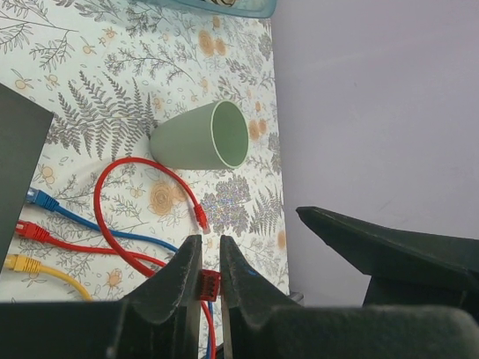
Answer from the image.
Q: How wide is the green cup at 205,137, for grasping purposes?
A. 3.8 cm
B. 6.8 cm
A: B
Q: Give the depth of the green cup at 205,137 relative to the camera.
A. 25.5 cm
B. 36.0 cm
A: B
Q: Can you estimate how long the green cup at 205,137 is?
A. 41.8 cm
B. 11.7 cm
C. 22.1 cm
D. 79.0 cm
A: B
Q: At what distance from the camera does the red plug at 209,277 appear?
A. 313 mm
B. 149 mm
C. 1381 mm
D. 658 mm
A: B
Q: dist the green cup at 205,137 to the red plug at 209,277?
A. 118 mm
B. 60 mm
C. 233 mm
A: C
